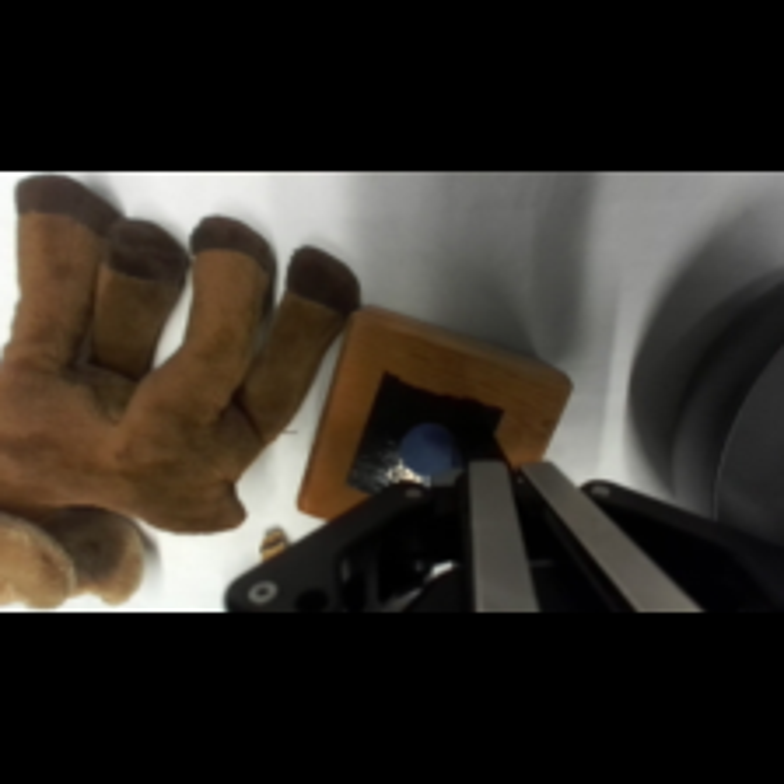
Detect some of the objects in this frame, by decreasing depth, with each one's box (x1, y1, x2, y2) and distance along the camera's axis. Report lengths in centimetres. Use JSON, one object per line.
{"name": "small gold object", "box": [262, 528, 290, 564], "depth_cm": 22.4}
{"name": "blue ball", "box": [399, 424, 462, 480], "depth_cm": 17.2}
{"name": "wooden block", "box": [298, 308, 570, 518], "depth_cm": 16.6}
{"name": "brown plush toy", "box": [0, 178, 360, 606], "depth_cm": 15.3}
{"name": "black round pot", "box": [672, 284, 784, 546], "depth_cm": 14.2}

